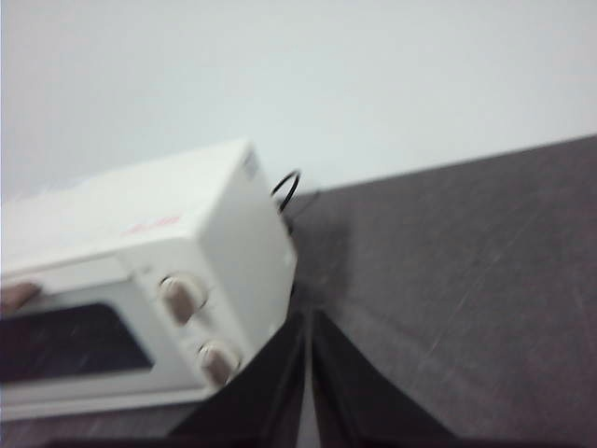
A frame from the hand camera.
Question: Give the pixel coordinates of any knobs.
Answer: (182, 297)

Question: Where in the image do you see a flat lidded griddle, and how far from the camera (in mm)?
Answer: no flat lidded griddle in this image

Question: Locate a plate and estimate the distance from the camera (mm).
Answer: not visible

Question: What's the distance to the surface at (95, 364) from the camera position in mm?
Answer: 392

